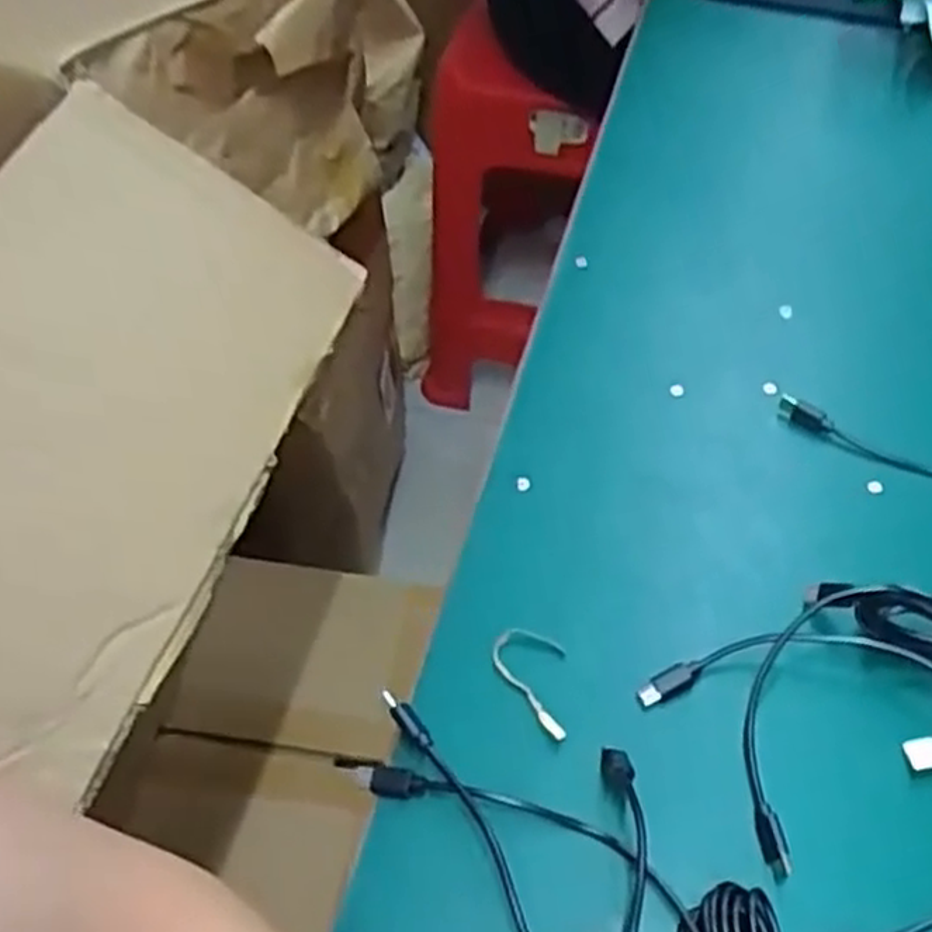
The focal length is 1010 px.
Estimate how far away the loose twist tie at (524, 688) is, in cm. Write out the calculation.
Endpoints: (493, 643), (566, 736)
Actual size ≈ 4.8 cm
Size in pixels = √((566 - 493)² + (736 - 643)²) = 118 px
Distance from the camera = focal length × actual size / size in pixels = 1010 × 4.8 / 118 = 41.1 cm
